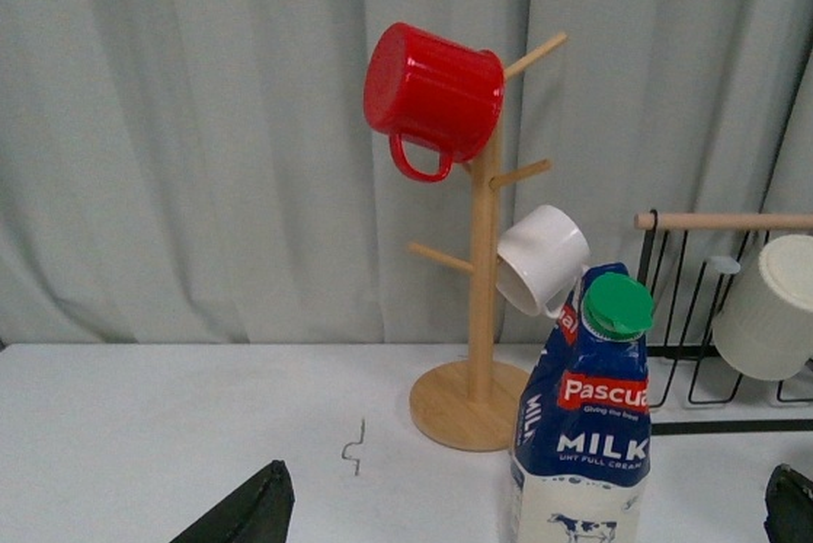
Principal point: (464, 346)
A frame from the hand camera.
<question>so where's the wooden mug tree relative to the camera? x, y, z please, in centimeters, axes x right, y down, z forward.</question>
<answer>-0.2, 5.0, 52.3</answer>
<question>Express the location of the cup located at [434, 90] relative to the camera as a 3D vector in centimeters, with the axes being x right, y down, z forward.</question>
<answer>-1.9, -15.4, 34.9</answer>
